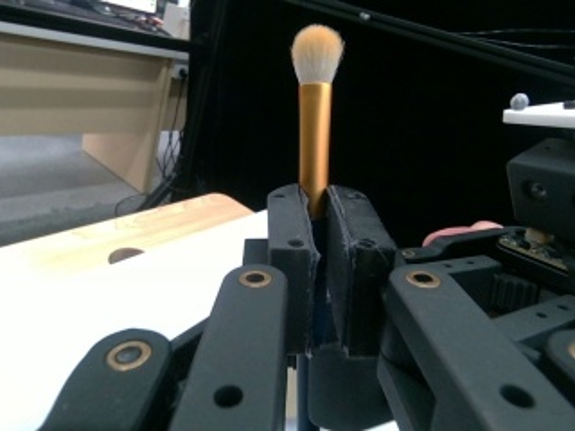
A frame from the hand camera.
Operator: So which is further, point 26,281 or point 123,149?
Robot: point 123,149
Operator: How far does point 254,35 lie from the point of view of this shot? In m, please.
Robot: 1.32
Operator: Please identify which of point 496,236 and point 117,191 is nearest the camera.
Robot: point 496,236
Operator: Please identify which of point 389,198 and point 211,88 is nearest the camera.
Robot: point 389,198
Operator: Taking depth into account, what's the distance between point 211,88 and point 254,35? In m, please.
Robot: 0.25
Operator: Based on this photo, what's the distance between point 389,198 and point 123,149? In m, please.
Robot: 1.41
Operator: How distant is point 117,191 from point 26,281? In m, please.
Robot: 1.68
